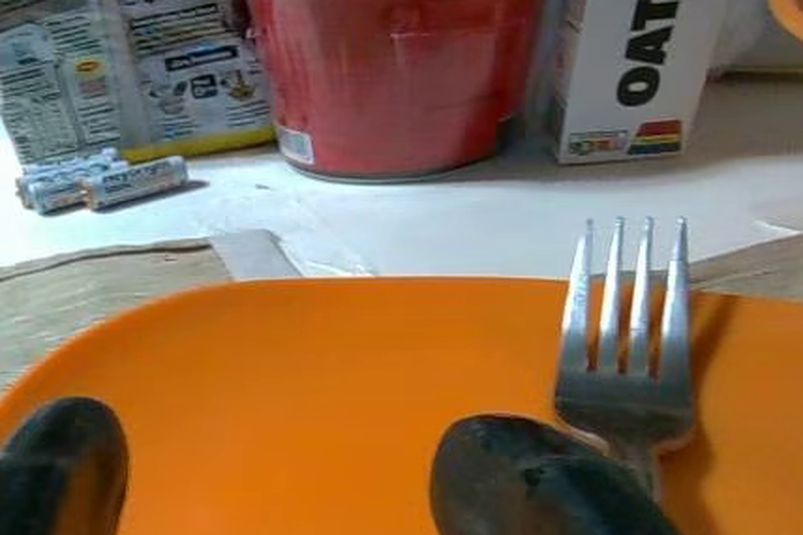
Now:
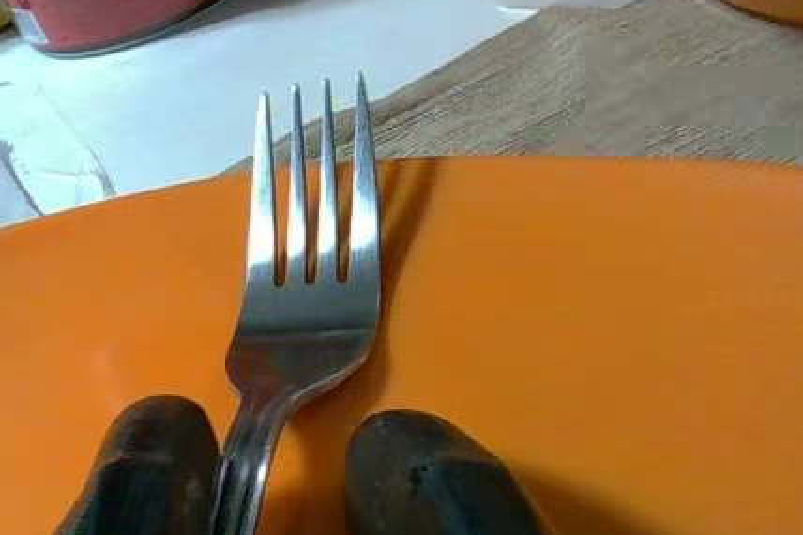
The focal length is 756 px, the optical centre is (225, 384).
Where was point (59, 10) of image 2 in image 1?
[333, 139]
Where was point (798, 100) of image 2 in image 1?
out of view
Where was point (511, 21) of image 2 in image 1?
[775, 235]
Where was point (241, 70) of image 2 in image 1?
[504, 222]
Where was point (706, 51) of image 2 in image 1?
out of view
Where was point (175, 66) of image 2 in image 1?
[436, 207]
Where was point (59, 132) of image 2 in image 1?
[326, 235]
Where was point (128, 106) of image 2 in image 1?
[394, 228]
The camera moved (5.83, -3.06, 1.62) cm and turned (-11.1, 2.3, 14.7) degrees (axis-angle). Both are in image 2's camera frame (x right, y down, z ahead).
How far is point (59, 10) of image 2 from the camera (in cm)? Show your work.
In image 1: (333, 139)
Lens distortion: small
Without the rotation = (333, 139) rotated by (11.1, -2.3, -14.7) degrees = (220, -51)
Disparity in x = 220 - 59 = 161 px
Pixels from centre = 220 - 225 = -5 px
Depth = (focal length * move right - pixels from centre * move ahead) / disparity = (756 * 5.83 - (-5) * 1.62) / 161 = (4407.48 - (-8.1)) / 161 = 4415.58 / 161 = 27.4 cm
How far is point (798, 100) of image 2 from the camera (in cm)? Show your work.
In image 1: out of view, so can't triangulate
Depth by eye ≈ 14.1 cm
